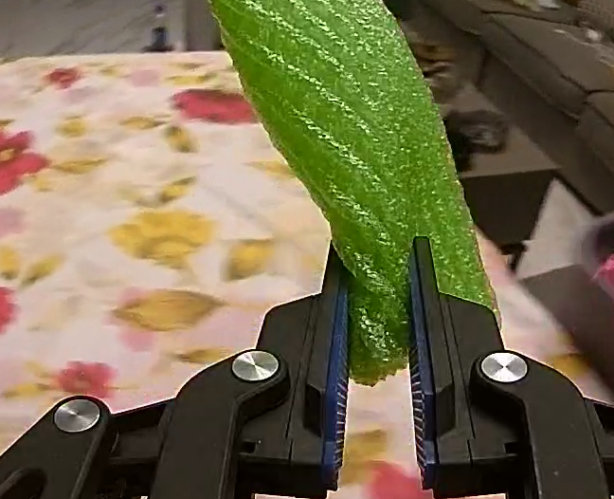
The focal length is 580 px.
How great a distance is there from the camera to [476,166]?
3.609ft

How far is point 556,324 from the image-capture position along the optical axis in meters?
0.31

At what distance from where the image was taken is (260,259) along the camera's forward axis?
1.128ft

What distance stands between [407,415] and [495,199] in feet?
3.09

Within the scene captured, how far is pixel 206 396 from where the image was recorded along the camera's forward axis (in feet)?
0.26

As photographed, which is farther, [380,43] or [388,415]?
[388,415]

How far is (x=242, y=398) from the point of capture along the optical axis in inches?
3.05

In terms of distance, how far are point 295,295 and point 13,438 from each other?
0.17 metres

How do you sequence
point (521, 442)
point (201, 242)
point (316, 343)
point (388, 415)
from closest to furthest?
point (521, 442) → point (316, 343) → point (388, 415) → point (201, 242)

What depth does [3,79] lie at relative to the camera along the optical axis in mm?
478

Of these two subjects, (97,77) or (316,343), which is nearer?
(316,343)

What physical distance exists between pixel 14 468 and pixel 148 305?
246 mm

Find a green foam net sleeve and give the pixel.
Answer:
(326, 91)

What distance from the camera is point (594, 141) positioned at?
1.52m

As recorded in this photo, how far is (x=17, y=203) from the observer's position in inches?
13.89

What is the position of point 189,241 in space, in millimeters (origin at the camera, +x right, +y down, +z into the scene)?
(-72, -3, 349)

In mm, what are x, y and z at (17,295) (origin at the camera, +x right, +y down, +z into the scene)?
(-161, 33, 295)

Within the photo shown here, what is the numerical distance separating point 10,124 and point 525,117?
178.9cm
